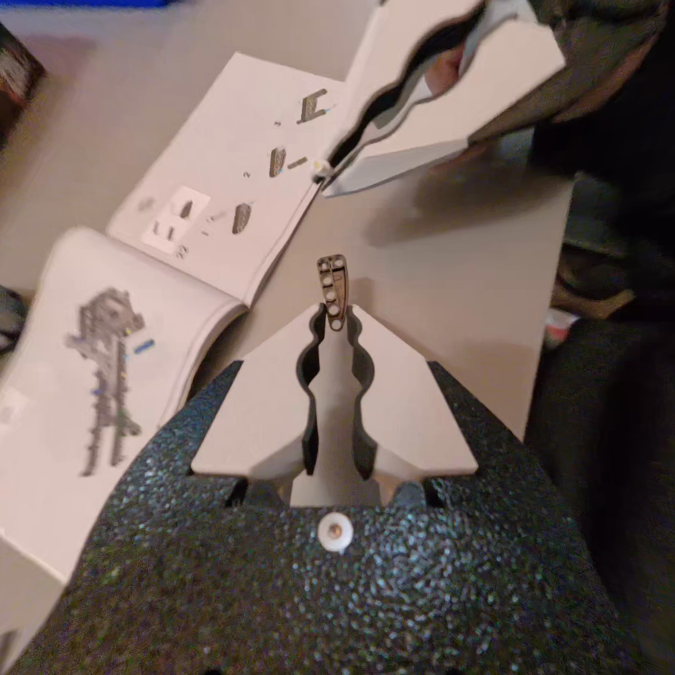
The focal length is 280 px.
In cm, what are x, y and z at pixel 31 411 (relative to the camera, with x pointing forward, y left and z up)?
(18.2, 19.7, -4.8)

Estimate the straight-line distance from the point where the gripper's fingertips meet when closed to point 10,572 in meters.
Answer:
0.24

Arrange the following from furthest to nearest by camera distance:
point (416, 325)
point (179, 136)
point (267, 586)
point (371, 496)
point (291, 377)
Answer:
point (179, 136) → point (416, 325) → point (371, 496) → point (291, 377) → point (267, 586)

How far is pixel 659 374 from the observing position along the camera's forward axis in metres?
0.16

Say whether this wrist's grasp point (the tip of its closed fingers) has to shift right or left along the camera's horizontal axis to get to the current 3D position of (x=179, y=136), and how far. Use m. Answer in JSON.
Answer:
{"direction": "left", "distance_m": 0.126}

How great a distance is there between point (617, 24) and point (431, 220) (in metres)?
0.10

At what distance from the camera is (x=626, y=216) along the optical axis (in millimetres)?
214

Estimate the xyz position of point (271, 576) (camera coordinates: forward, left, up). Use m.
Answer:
(0.045, 0.010, -0.038)

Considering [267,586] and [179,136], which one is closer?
[267,586]

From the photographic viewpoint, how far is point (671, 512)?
0.12 m

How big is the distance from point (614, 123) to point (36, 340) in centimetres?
38.1

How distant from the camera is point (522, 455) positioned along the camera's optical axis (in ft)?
0.22

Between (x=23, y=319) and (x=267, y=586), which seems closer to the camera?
(x=267, y=586)

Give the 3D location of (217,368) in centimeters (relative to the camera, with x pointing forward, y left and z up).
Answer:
(18.3, 7.8, -2.0)

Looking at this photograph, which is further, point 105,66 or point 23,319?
point 105,66

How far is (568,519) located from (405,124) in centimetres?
13.9

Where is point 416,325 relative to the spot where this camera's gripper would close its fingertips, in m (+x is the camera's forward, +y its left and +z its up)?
(0.028, -0.050, -0.007)

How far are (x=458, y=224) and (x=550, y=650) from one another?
0.20m

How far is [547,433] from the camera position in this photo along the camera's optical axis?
0.623ft

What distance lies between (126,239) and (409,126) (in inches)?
8.01

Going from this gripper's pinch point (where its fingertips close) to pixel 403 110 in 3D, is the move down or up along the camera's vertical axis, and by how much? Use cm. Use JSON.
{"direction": "up", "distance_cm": 15.5}

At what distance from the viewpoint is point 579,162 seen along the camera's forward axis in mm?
190

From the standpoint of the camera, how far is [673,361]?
6.48 inches

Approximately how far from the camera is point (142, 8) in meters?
0.27

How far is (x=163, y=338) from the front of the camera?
164 millimetres

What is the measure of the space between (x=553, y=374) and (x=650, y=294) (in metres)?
0.09

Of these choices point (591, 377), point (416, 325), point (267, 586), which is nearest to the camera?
point (267, 586)
